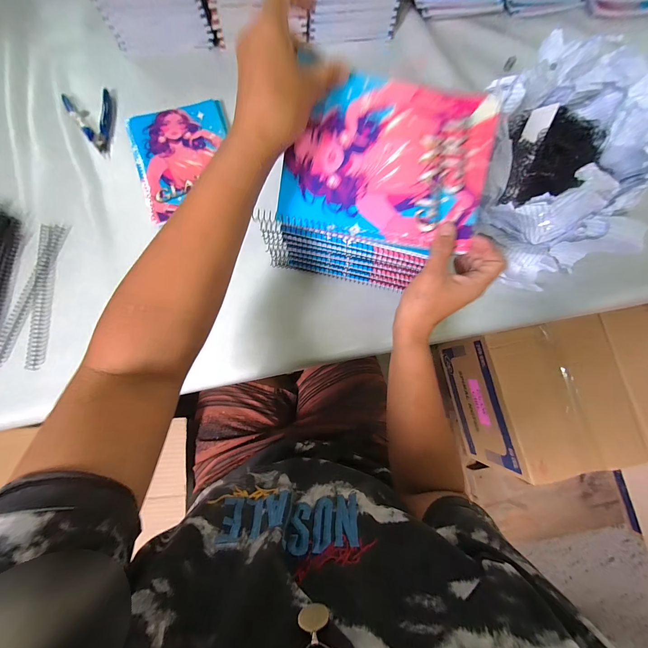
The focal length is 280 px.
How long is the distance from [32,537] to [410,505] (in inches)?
12.35

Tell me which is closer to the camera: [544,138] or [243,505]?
[243,505]

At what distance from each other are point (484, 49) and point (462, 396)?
87.9 centimetres

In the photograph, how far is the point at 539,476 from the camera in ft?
2.22

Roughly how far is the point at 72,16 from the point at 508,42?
0.81 meters

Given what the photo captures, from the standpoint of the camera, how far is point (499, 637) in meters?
0.14

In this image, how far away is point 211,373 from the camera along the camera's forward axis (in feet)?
1.21

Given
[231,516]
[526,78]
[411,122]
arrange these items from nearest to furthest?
1. [231,516]
2. [411,122]
3. [526,78]

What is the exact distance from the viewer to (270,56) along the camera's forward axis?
202mm

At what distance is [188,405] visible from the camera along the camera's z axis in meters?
0.52

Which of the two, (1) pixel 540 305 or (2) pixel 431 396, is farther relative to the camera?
(1) pixel 540 305

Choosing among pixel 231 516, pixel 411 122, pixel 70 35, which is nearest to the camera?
pixel 231 516

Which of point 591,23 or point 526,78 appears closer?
point 526,78

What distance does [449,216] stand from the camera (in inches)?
11.04

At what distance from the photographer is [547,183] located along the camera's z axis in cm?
40.8

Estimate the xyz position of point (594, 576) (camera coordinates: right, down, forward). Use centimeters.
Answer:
(102.2, 95.5, 105.2)

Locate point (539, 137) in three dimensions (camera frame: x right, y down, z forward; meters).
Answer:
(0.319, -0.277, 0.413)

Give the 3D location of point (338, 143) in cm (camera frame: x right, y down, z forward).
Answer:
(1.4, -17.7, 27.4)

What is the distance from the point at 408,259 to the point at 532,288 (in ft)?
0.76

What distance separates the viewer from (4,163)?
1.416 ft

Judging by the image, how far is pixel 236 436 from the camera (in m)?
0.48

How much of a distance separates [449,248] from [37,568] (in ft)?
1.14

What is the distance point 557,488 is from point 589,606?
57.7 cm
